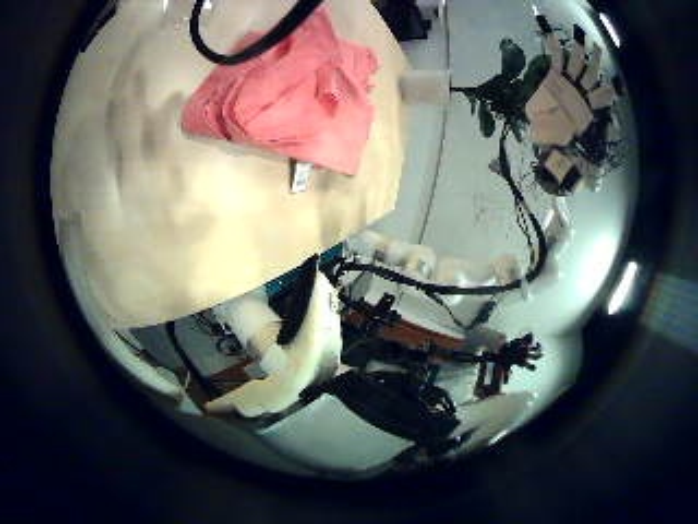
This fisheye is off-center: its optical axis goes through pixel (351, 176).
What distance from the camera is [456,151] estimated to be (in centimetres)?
107.8

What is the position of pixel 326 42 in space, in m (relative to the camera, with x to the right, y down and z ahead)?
(-0.043, -0.224, 0.225)

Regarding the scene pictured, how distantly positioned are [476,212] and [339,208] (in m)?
1.141

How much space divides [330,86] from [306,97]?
1.45 inches

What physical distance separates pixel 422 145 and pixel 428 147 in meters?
0.054

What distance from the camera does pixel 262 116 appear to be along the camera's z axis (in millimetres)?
170

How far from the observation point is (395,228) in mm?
1393

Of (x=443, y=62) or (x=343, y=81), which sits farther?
(x=443, y=62)

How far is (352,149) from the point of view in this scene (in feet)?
1.051

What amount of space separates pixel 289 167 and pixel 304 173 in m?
0.034

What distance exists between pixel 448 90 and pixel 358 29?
431 mm

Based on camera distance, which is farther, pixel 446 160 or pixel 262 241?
pixel 446 160

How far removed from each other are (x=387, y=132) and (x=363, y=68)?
28.7 cm

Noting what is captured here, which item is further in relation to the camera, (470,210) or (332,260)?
(470,210)

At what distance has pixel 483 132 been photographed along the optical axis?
494 millimetres

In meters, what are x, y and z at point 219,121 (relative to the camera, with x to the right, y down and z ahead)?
(-0.130, -0.055, 0.129)

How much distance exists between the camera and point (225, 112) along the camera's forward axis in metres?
0.117

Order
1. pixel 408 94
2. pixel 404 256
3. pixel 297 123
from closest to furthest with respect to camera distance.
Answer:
pixel 297 123 → pixel 404 256 → pixel 408 94

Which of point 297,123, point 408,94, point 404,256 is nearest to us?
point 297,123

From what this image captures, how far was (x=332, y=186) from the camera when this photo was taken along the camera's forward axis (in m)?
0.403

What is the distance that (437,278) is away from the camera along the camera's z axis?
414 millimetres

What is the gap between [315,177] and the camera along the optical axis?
347mm

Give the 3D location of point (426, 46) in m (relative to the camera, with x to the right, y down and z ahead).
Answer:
(0.650, -1.130, 1.113)
